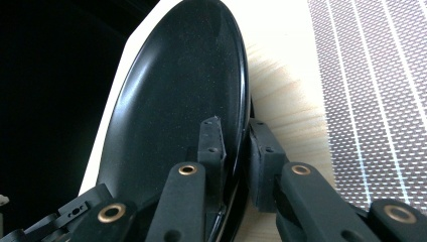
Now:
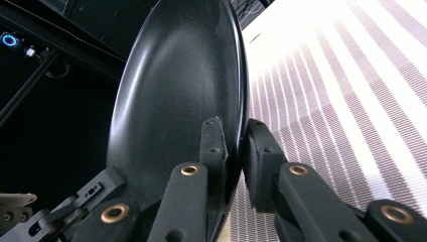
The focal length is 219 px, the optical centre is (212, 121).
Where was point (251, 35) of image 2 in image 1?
out of view
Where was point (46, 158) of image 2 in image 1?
[30, 77]
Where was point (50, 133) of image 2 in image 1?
[30, 48]
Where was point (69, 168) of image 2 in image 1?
[59, 91]
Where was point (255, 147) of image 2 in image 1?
on the gripper
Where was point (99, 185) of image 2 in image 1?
moved
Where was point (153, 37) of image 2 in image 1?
moved
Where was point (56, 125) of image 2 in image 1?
[37, 39]
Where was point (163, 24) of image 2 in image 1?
moved
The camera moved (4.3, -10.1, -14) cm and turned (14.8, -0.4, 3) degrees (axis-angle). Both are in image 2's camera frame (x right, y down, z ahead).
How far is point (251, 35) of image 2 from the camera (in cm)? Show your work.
In image 1: out of view, so can't triangulate
Estimated depth: about 42.5 cm
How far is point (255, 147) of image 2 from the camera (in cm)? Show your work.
In image 1: it moves with the camera, so can't triangulate
Estimated depth: about 8.0 cm
